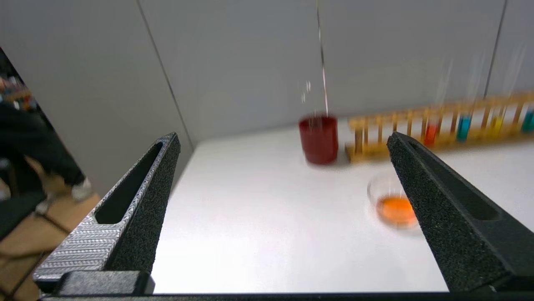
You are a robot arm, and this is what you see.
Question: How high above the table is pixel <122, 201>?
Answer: Measured up from the table, pixel <122, 201> is at 11.4 in.

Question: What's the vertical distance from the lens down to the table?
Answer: The camera is 13.2 in above the table.

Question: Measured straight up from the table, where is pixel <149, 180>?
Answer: Measured up from the table, pixel <149, 180> is at 11.3 in.

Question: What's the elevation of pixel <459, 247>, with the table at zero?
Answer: Measured up from the table, pixel <459, 247> is at 10.3 in.

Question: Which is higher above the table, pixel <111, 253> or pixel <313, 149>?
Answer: The one that's higher is pixel <111, 253>.

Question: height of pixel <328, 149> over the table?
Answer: Measured up from the table, pixel <328, 149> is at 1.4 in.

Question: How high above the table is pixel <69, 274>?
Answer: Pixel <69, 274> is 11.4 in above the table.

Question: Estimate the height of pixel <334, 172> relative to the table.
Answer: Pixel <334, 172> is 0.0 in above the table.

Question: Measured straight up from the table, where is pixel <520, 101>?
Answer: Pixel <520, 101> is 3.2 in above the table.

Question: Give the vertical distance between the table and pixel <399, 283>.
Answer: Pixel <399, 283> is 0.0 in above the table.

